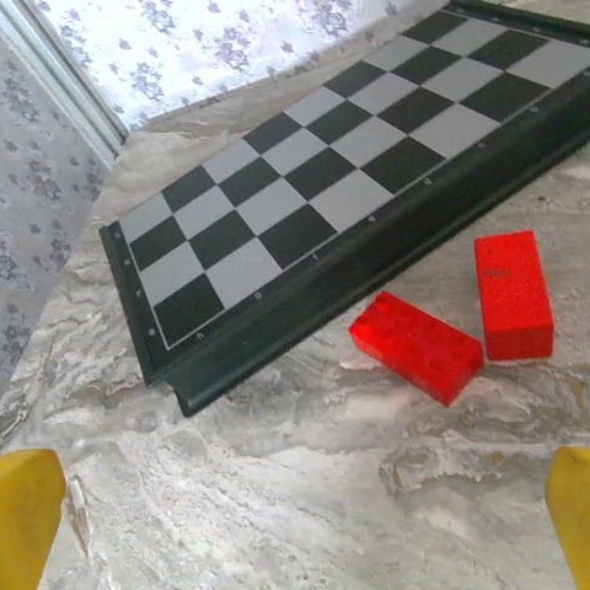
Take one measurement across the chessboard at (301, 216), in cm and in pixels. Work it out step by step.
Actual size ≈ 35.2 cm
Edge pixels: (130, 333), (581, 25)
Size in the image = sqrt((581 - 130)^2 + (333 - 25)^2) = 546 px
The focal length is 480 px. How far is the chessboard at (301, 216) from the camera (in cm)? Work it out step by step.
Depth = focal length * actual size / size in the image = 480 * 35.2 / 546 = 30.9 cm
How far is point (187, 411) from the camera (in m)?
0.293
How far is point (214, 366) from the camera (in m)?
0.284
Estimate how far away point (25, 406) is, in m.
0.355
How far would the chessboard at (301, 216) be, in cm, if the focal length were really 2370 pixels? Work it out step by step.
Depth = focal length * actual size / size in the image = 2370 * 35.2 / 546 = 152.8 cm
